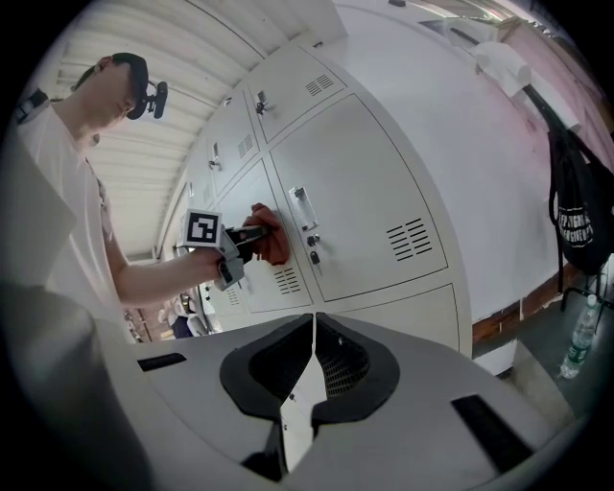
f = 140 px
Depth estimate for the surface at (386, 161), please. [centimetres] The depth is 22.5 cm.
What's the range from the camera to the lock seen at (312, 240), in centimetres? 28.8 cm from the camera.
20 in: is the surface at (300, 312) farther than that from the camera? no
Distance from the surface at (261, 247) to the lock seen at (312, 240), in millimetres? That's roughly 126 mm.
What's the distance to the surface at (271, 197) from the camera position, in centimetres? About 35.5 cm from the camera.
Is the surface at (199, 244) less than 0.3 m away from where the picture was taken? yes
